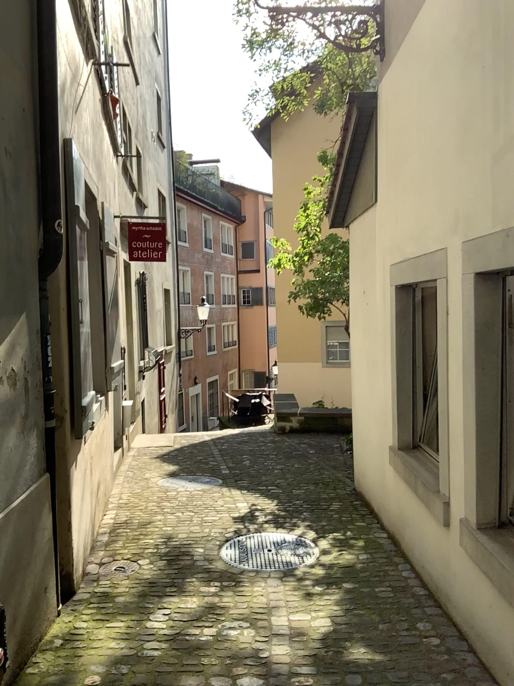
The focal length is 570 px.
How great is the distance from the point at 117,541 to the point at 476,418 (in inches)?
118

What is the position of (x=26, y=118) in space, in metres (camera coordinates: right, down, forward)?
(-1.15, -1.11, 2.83)

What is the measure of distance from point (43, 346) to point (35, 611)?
52.8 inches

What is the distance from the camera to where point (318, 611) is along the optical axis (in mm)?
3111

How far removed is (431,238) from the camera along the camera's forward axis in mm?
3121

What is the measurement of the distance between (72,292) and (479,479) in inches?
96.3

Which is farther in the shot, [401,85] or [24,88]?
[401,85]

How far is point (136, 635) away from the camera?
2.85 m

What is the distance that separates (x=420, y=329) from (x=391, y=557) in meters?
1.60

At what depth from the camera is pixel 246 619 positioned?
3010mm

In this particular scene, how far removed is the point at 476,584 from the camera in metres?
2.58

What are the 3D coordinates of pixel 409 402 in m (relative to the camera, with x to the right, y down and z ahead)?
(1.12, 0.45, 4.20)

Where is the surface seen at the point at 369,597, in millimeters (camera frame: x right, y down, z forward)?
(639, 1471, 3277)

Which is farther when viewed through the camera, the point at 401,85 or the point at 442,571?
the point at 401,85

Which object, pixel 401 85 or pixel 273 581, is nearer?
pixel 273 581

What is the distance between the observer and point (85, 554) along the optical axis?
400cm

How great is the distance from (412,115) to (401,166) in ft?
1.14

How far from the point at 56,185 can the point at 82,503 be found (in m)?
2.14

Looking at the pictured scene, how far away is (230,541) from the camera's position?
171 inches

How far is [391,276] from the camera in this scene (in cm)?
403

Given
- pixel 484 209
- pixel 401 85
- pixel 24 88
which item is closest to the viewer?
pixel 484 209

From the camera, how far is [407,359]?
4191 millimetres

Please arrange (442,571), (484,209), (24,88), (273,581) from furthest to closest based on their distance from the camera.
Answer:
(273,581) > (442,571) > (24,88) > (484,209)
